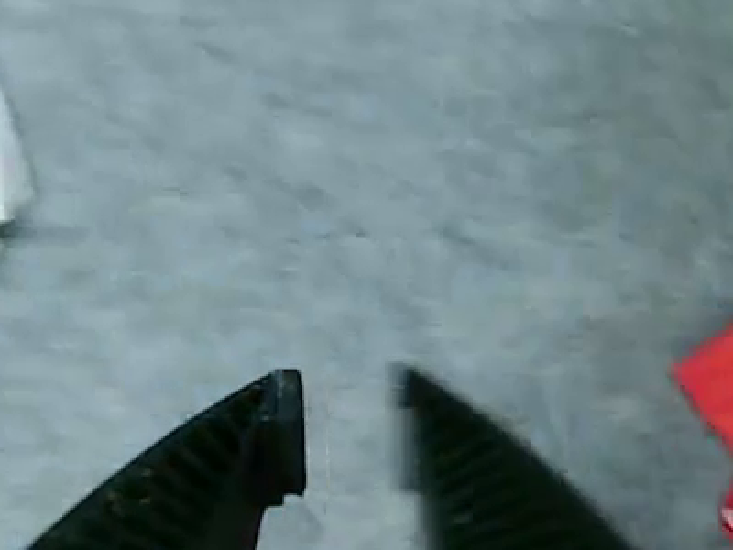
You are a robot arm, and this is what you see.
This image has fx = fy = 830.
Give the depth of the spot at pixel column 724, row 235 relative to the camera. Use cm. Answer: approx. 26.4 cm
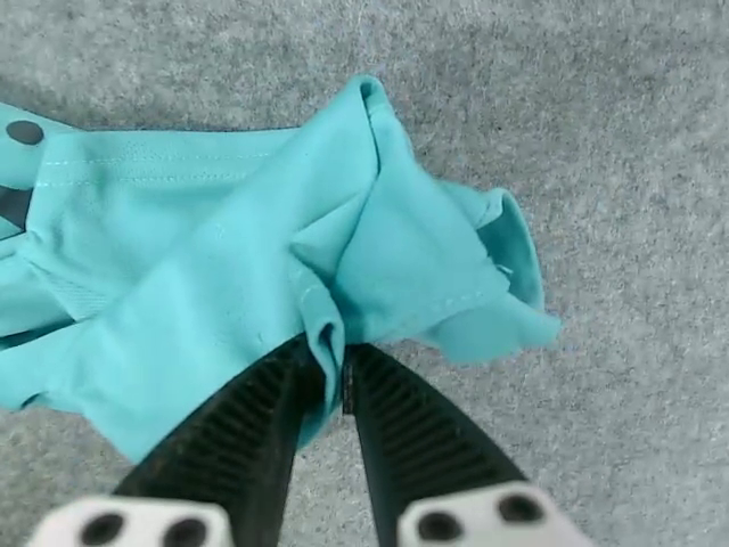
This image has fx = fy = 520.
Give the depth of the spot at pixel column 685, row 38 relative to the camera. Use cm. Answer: approx. 21.1 cm
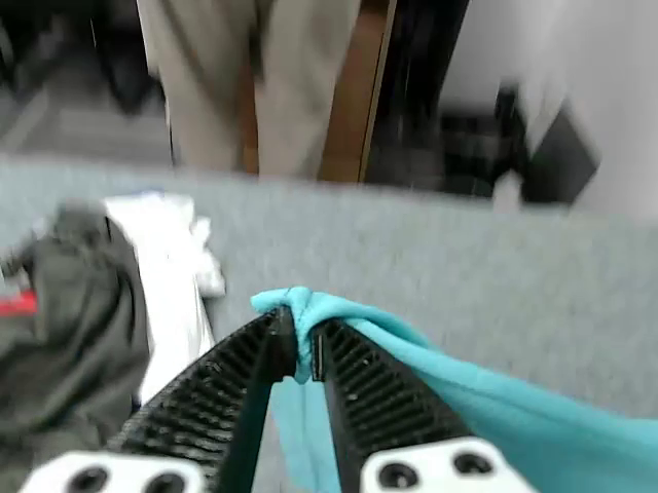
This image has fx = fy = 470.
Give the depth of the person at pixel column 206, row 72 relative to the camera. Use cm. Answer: approx. 76.6 cm
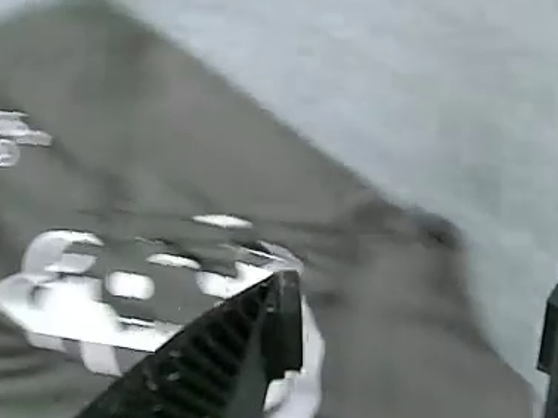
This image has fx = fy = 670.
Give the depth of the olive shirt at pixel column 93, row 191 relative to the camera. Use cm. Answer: approx. 32.9 cm
